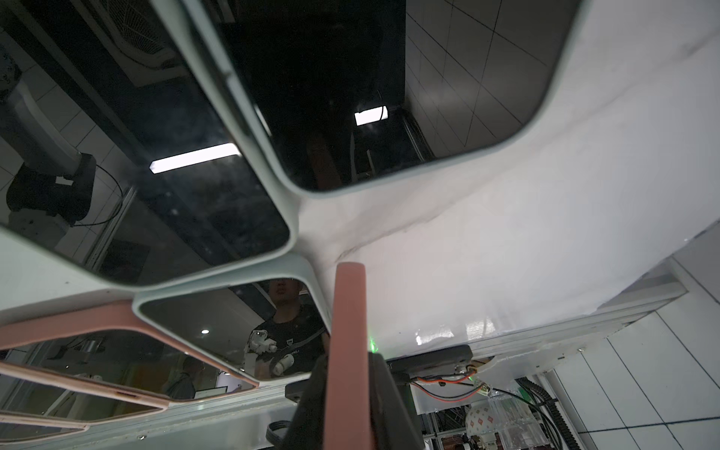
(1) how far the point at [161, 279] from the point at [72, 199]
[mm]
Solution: 39 mm
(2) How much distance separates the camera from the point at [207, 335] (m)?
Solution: 0.127 m
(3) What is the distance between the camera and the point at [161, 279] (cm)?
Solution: 9.3 cm
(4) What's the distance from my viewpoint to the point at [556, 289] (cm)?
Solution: 18.5 cm
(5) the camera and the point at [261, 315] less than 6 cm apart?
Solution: no
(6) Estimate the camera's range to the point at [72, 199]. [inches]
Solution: 2.5 in
